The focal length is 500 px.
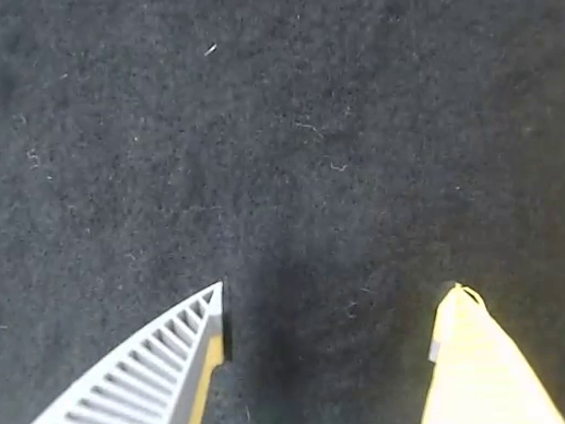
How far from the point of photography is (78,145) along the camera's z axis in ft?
0.502

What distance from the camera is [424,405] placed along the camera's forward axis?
13.5cm

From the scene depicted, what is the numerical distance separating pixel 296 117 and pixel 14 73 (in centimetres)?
9.3

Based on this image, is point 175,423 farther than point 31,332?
No

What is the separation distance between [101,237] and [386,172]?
0.286 feet

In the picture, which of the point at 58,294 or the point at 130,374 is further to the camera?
the point at 58,294

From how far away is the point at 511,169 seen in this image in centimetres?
14.1

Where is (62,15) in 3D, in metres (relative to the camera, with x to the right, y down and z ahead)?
(-0.071, -0.064, 0.159)

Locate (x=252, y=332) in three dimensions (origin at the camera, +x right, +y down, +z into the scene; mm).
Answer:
(-8, 34, 141)

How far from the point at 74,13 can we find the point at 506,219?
145 millimetres

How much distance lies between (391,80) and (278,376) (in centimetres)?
9.1

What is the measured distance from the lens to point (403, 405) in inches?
5.33

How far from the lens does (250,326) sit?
0.465 feet

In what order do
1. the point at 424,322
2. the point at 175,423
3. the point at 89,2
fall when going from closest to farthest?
1. the point at 175,423
2. the point at 424,322
3. the point at 89,2

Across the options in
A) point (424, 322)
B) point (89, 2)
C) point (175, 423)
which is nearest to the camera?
point (175, 423)

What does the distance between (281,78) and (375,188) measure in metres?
0.043

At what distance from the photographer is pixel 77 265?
0.148 metres

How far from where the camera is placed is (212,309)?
11.4 centimetres

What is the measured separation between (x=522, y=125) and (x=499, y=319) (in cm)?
5.4

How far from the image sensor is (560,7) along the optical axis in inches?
5.73

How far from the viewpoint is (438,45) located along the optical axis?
0.147 meters

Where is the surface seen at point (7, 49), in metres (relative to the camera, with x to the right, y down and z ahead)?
(-0.090, -0.053, 0.159)

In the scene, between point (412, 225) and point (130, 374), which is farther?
point (412, 225)
